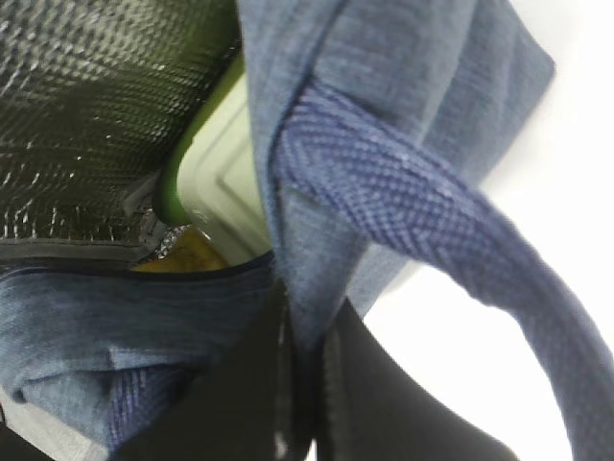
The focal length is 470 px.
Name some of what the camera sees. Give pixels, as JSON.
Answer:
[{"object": "handle", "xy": [423, 225]}]

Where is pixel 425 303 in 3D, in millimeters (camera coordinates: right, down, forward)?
(64, 50, 259)

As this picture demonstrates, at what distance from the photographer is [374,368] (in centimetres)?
7.8

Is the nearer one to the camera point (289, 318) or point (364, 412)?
point (364, 412)

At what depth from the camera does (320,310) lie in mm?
96

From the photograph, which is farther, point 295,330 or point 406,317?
point 406,317

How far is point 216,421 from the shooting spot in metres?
0.064

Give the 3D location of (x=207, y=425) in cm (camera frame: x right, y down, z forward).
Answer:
(-1.3, 2.8, 6.2)

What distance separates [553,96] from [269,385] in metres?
0.213

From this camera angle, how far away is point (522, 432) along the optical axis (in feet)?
0.772

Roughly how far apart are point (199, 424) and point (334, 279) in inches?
1.81

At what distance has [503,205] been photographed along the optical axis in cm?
24.1

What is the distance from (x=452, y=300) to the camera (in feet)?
0.828

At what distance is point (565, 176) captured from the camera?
0.225m

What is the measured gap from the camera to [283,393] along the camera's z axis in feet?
0.235

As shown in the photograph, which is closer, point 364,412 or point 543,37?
point 364,412

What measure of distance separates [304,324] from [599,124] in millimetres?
191

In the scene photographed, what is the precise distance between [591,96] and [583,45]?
25mm
